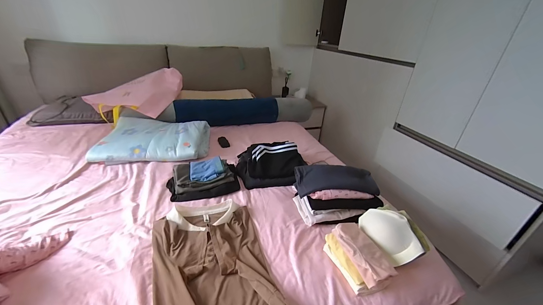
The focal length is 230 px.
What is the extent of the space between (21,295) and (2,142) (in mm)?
1099

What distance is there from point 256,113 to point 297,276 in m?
1.204

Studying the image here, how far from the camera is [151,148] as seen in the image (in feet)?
3.711

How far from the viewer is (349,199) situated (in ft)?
2.812

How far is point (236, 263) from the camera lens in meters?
0.669

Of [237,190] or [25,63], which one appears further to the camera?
[25,63]

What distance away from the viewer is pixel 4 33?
5.348ft

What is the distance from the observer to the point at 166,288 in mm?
599

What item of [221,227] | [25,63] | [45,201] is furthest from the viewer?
[25,63]

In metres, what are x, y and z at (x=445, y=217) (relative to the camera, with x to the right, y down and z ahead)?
(0.959, 0.355, 1.255)

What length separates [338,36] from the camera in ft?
7.078

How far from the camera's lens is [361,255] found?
660 millimetres

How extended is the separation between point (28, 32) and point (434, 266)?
9.282ft

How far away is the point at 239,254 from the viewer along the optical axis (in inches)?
28.04

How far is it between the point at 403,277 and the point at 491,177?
81.3 centimetres

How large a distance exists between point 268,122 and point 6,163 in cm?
140.7

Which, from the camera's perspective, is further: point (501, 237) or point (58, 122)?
point (58, 122)

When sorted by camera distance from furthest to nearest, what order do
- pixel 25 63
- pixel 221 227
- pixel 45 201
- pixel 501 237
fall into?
pixel 25 63
pixel 501 237
pixel 45 201
pixel 221 227

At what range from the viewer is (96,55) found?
1.751 m

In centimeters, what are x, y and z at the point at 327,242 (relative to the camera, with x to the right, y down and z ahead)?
(18.8, 30.3, 76.6)

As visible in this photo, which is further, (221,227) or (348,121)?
(348,121)

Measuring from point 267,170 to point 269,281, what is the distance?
510 mm

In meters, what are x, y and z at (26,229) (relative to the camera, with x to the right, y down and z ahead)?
(-0.806, 0.252, 0.749)
